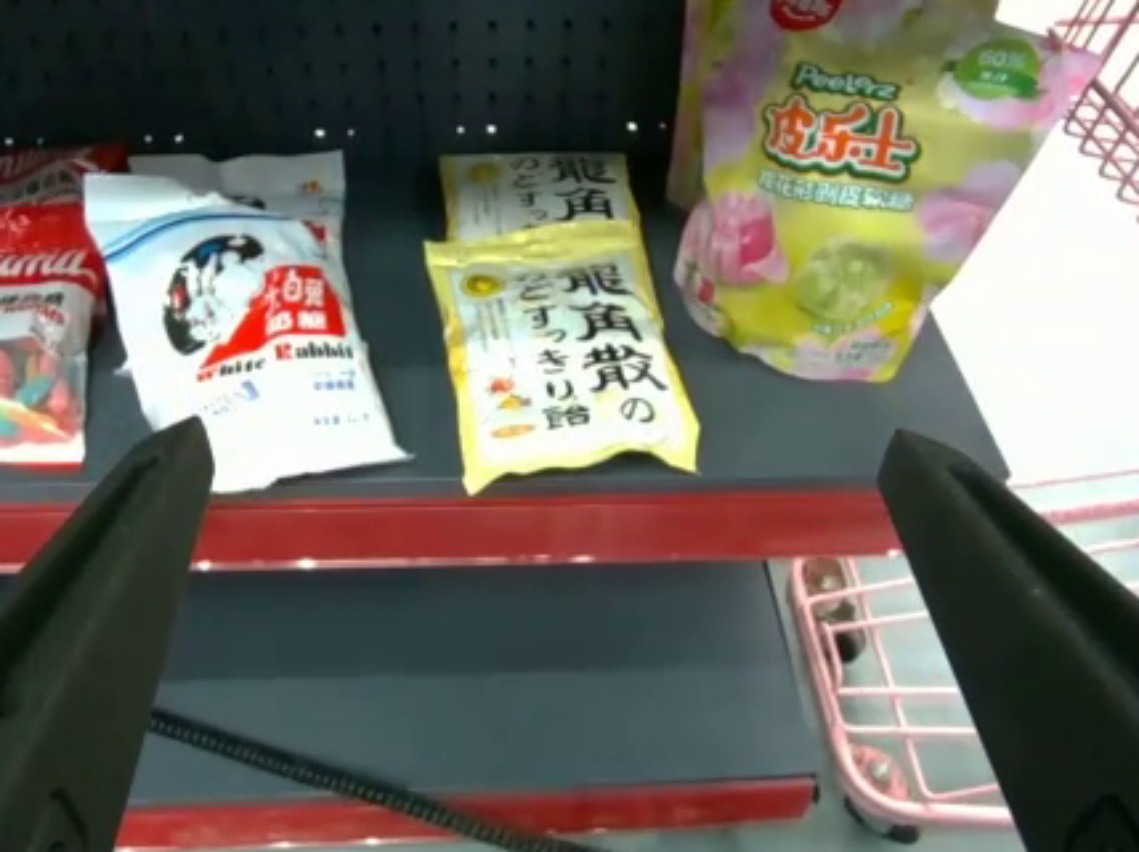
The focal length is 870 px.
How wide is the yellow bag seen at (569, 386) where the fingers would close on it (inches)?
Around 4.7 inches.
